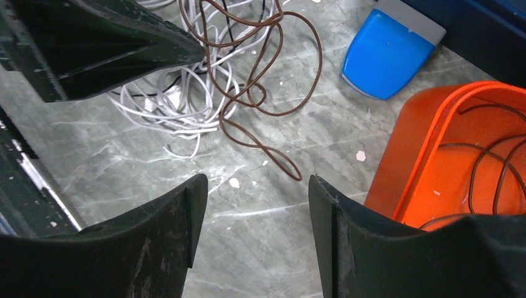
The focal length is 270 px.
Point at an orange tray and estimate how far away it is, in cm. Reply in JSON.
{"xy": [439, 186], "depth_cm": 18.3}
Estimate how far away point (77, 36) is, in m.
0.116
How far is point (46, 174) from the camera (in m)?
0.229
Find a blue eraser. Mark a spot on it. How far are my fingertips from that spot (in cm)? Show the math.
Where the fingertips would meet: pixel (257, 181), depth ≈ 14.9 cm
Blue eraser: pixel (397, 40), depth ≈ 15.5 cm
Ahead = object depth − fingertip depth = 15.5 − 14.9 = 0.6 cm
Right of the fingertips ≈ 8.1 cm
Down from the fingertips ≈ -8.1 cm
Distance = √(ahead² + right² + down²) = √(0.6² + 8.1² + (-8.1)²) = 11.5 cm
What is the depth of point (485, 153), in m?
0.175
